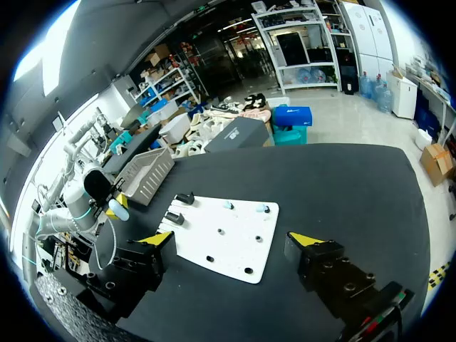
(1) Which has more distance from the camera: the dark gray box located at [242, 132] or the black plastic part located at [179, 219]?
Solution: The dark gray box
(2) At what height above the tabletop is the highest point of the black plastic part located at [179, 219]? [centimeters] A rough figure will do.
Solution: 4 cm
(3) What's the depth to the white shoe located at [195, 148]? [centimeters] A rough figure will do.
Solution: 97 cm
